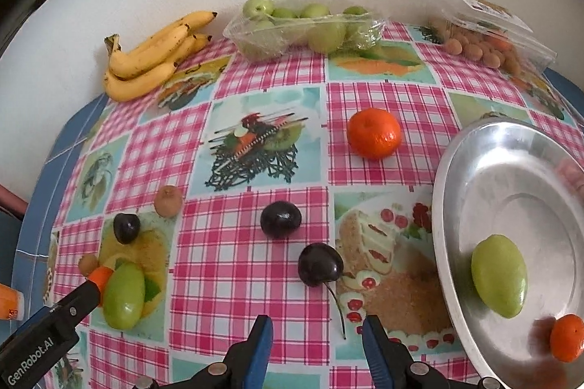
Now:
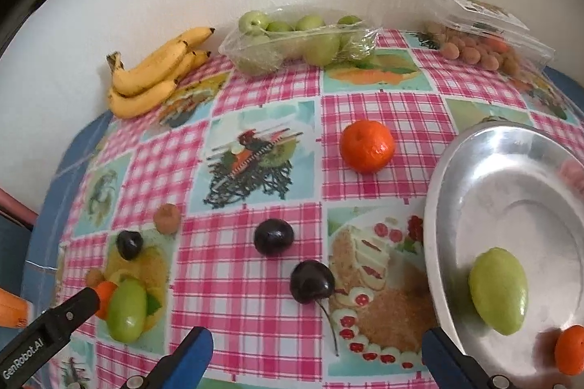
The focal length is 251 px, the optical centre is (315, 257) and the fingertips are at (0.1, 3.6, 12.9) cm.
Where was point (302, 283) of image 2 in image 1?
[311, 265]
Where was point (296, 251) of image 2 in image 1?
[302, 234]
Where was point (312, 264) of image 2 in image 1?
[319, 247]
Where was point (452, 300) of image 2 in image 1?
[457, 284]
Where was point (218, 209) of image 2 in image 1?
[220, 192]
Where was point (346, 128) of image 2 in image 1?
[354, 115]
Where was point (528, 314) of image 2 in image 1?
[526, 301]
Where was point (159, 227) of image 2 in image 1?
[159, 209]
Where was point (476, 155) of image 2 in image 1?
[480, 148]
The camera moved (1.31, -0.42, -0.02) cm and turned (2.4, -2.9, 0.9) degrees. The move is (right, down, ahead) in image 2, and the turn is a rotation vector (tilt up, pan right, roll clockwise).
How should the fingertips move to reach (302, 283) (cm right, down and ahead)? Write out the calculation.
Same point in image 1: (311, 265)
Lens distortion: small
Without the rotation = (311, 265) rotated by (-2.4, 2.9, -0.9) degrees = (324, 276)
Disparity in x = 324 - 302 = 22 px
Pixels from centre = 324 - 315 = 9 px
Depth = (focal length * move right - pixels from centre * move ahead) / disparity = (251 * 1.31 - 9 * (-0.02)) / 22 = (328.81 - (-0.18)) / 22 = 328.99 / 22 = 15.0 cm
Right of the camera = (x - centre x) * depth / focal length = (302 - 315) * 15.0 / 251 = -0.8 cm
Down from the camera = (y - centre y) * depth / focal length = (283 - 257) * 15.0 / 251 = 1.6 cm
Offset = (right, down, depth) - fingertips = (-0.8, 1.6, 15.0) - (0.1, 3.6, 12.9) = (-0.9, -2.0, 2.1) cm
Would the fingertips close on that exact spot? no
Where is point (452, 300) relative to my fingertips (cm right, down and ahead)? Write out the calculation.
Same point in image 1: (457, 284)
Lens distortion: large, but it has little effect on this depth
Without the rotation = (457, 284) rotated by (-2.4, 2.9, -0.9) degrees = (476, 293)
Disparity in x = 476 - 452 = 24 px
Pixels from centre = 476 - 315 = 161 px
Depth = (focal length * move right - pixels from centre * move ahead) / disparity = (251 * 1.31 - 161 * (-0.02)) / 24 = (328.81 - (-3.22)) / 24 = 332.03 / 24 = 13.8 cm
Right of the camera ≈ 8.5 cm
Down from the camera ≈ 2.7 cm
Offset = (right, down, depth) - fingertips = (8.5, 2.7, 13.8) - (0.1, 3.6, 12.9) = (8.4, -0.9, 0.9) cm
Would the fingertips close on that exact spot? no
